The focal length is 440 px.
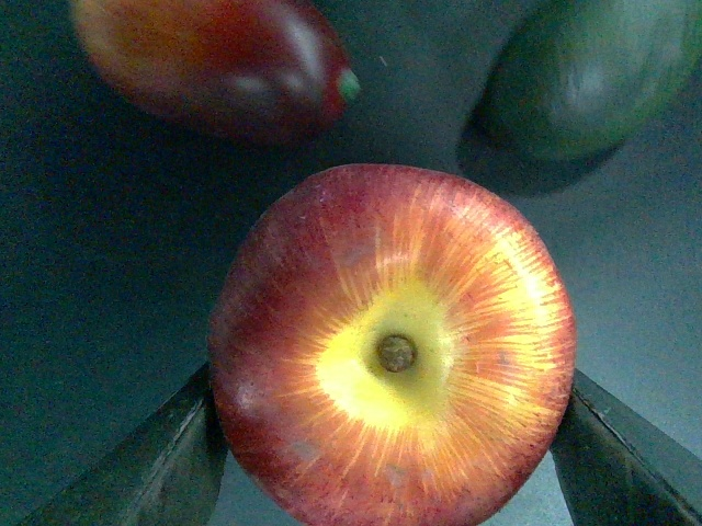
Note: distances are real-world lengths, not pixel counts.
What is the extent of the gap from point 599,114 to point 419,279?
11.4 cm

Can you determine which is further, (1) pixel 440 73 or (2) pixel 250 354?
(1) pixel 440 73

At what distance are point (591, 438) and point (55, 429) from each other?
0.239 m

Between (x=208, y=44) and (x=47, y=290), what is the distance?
6.01 inches

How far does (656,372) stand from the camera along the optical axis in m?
0.184

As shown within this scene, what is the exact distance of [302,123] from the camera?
169 millimetres

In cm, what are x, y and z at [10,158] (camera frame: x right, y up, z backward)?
(-18.1, 5.8, -22.9)

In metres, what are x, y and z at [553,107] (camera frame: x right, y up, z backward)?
(0.069, 0.055, -0.149)

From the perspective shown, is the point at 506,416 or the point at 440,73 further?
the point at 440,73

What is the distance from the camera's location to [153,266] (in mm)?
214

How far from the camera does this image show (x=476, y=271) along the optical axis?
7.2 cm

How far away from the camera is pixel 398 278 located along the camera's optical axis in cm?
7.2

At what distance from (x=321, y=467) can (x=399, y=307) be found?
2.9 centimetres

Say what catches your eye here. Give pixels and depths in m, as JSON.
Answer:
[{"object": "round red apple", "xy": [393, 351], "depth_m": 0.073}, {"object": "dark green fruit", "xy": [598, 77], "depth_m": 0.138}, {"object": "dark teal counter", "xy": [99, 274], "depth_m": 0.218}, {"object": "oblong orange-red fruit", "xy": [208, 60], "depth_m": 0.158}]

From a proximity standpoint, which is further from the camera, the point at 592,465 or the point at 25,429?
the point at 25,429

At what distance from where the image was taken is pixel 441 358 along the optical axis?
73 millimetres

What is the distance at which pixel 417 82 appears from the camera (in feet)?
0.665

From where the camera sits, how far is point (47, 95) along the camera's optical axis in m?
0.228
